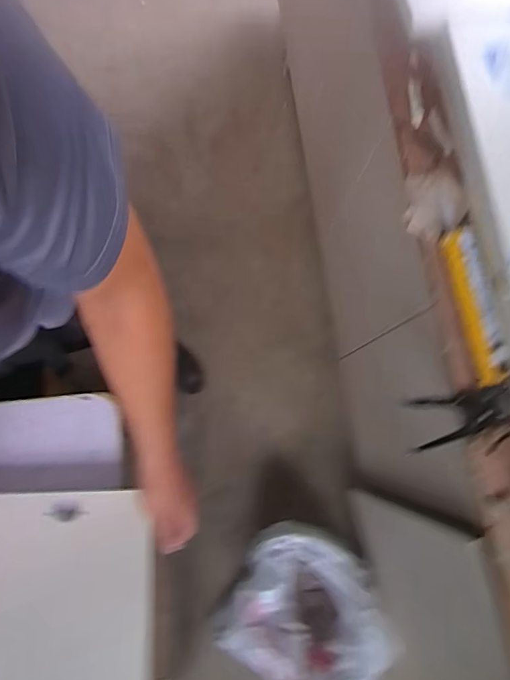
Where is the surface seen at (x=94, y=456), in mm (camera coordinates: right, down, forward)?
(-260, 188, 708)

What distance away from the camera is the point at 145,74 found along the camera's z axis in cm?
200.7

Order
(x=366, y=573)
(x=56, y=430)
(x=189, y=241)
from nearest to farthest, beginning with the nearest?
(x=56, y=430), (x=366, y=573), (x=189, y=241)

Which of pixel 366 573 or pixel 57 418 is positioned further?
pixel 366 573

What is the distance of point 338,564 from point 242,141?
178.4 cm

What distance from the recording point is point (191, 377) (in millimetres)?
1660

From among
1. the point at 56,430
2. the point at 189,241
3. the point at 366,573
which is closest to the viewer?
the point at 56,430

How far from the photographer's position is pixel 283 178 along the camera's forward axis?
1924mm

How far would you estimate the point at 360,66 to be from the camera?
185.5 centimetres

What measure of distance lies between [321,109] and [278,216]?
0.522 m

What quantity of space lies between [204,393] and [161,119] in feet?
4.177

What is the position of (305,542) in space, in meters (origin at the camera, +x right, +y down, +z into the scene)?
(0.178, 0.706, 1.539)

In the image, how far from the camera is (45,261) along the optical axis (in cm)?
26.4

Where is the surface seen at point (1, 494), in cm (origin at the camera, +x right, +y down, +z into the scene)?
(-38.4, 23.3, 66.4)

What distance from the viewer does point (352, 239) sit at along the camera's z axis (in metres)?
1.872

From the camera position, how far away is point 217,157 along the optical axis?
1961 mm

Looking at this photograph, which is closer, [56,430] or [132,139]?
[56,430]

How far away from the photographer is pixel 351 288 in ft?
5.934

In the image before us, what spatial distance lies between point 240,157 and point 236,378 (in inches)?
39.34

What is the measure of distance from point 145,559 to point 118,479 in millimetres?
250

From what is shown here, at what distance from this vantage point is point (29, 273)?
0.270 metres

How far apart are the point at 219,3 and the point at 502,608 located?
2.414 m
